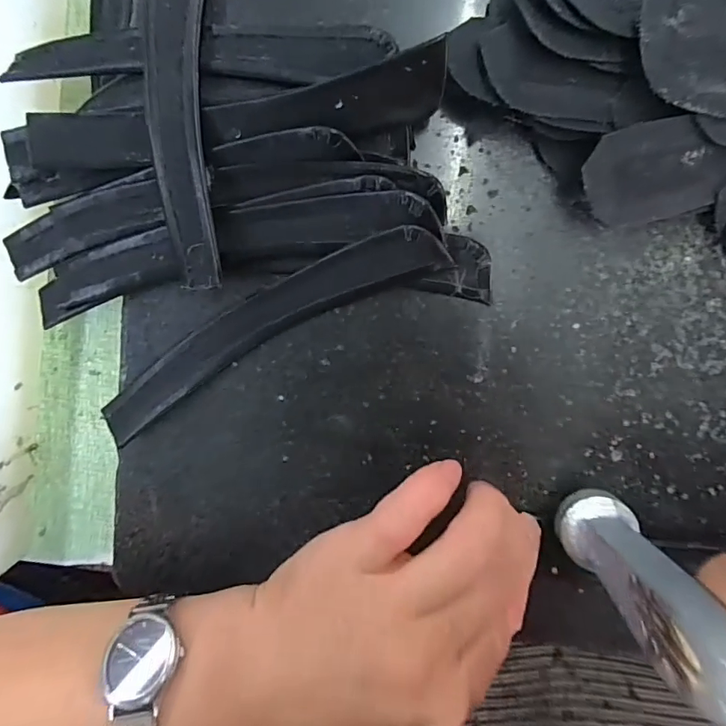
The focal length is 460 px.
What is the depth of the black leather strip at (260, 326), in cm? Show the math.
Edges: (103, 418), (434, 235)
Real span ≈ 15.8 cm
Apparent span = √((434 − 103)² + (418 − 235)²) = 378 px
Depth = focal length × real span ÷ apparent span = 460 × 15.8 ÷ 378 = 19.2 cm
